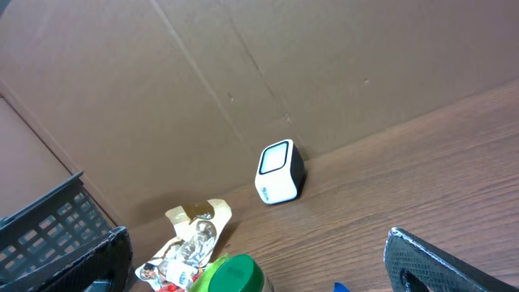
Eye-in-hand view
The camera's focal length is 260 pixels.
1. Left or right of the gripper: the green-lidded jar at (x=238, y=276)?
left
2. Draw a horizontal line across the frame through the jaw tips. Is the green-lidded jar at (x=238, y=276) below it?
yes
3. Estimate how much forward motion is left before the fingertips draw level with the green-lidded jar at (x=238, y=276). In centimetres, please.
14.3
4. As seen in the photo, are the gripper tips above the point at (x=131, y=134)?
no
